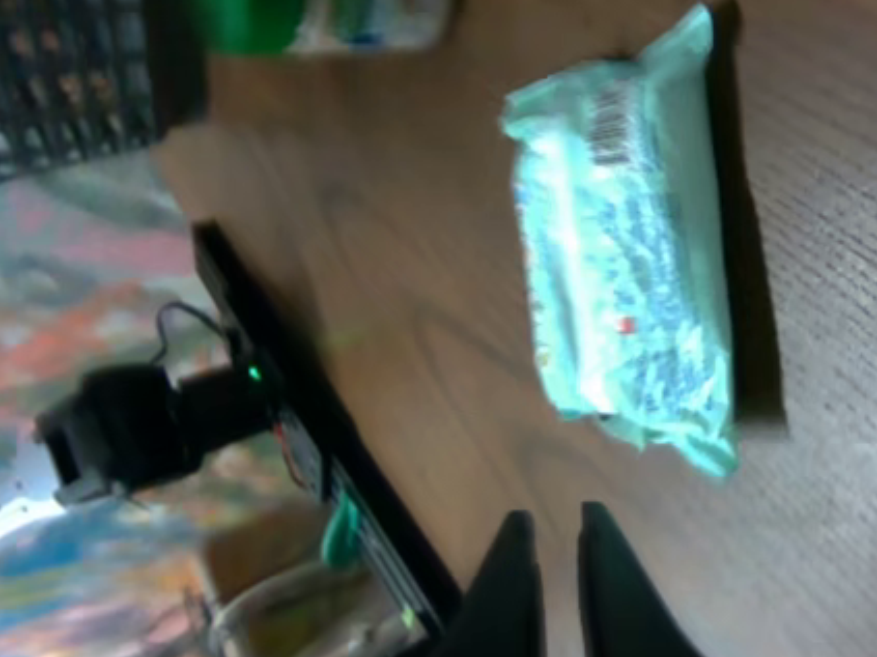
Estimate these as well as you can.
Q: Length of the mint pouch located at [604, 123]? I need it in centimetres. Round it.
A: 12
Q: From the camera, how far is the mint pouch located at [604, 123]? I need it in centimetres. Round it.
A: 19
